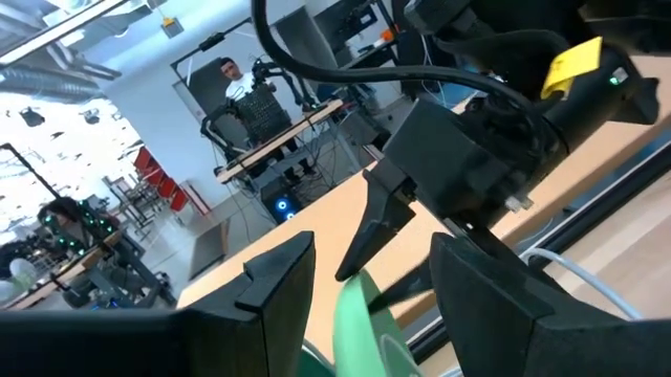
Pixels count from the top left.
Operator: Please verify whether the lens is less than 2m from the surface at (201, 195). Yes or no?
Robot: No
Operator: For this image, determine the depth of the surface at (516, 239). Round it.
Robot: 0.6m
Operator: Report the depth value at the surface at (362, 21). Round it.
Robot: 3.1m
Operator: Estimate the camera's range to the surface at (303, 251). Round it.
Robot: 0.1m
Operator: For the surface at (127, 247) and the surface at (77, 331), how much farther from the camera is the first? Round it.
Robot: 3.0m
Operator: Say the depth of the surface at (163, 192). Round it.
Robot: 4.9m
